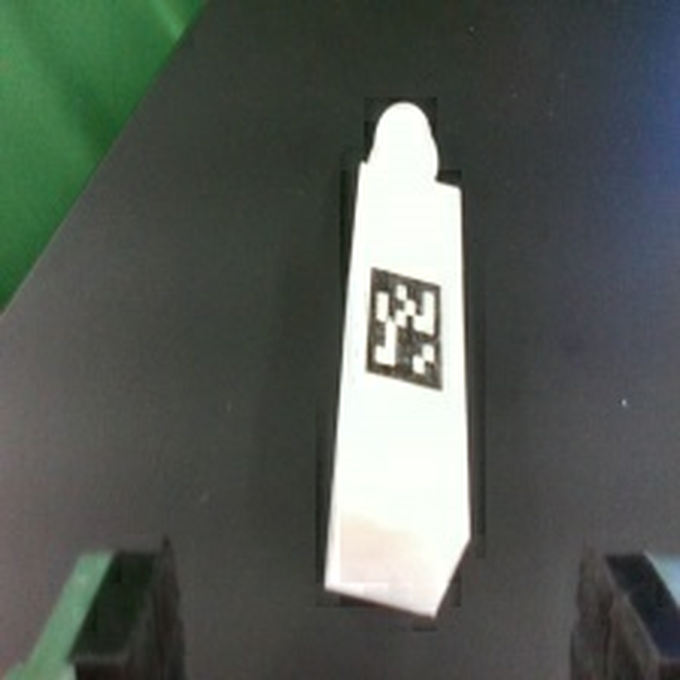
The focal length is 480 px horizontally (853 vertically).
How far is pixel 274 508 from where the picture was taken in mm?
138

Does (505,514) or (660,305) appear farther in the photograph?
(660,305)

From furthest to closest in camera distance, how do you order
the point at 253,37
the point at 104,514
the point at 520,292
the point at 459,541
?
the point at 253,37, the point at 520,292, the point at 104,514, the point at 459,541

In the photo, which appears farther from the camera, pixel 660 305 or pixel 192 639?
pixel 660 305

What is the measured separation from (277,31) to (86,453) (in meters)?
0.129

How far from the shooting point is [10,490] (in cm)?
13.1

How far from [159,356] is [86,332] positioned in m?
0.023

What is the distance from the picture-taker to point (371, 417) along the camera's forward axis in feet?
0.379

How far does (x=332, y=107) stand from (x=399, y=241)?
0.075m

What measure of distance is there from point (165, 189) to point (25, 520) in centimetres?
7.6

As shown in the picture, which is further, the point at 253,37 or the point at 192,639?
the point at 253,37

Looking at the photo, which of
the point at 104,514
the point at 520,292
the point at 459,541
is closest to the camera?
the point at 459,541

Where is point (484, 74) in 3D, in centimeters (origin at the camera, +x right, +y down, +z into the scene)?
(6.3, -6.6, 21.8)

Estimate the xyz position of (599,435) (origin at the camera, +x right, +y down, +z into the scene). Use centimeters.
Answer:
(8.3, 1.9, 15.8)

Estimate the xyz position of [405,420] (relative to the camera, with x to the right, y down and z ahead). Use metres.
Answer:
(0.015, 0.012, 0.116)

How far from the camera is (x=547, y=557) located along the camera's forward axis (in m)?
0.141

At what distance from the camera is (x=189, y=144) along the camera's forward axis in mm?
183

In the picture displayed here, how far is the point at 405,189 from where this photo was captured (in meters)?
0.146

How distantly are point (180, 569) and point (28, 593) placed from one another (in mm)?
38

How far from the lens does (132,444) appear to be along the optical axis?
0.458 ft

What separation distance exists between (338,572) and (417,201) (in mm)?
65

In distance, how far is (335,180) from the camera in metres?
0.185

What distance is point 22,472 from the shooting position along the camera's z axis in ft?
0.438
